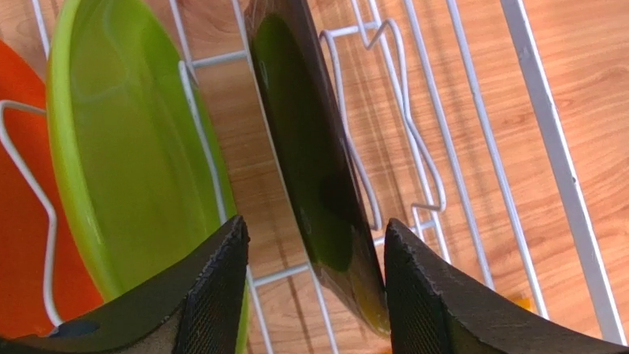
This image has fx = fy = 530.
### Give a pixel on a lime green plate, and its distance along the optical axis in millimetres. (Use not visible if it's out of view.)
122,134, 151 millimetres

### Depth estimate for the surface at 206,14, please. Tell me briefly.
Estimated at 280 millimetres.

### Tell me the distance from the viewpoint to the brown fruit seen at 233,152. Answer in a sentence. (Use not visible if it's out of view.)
not visible

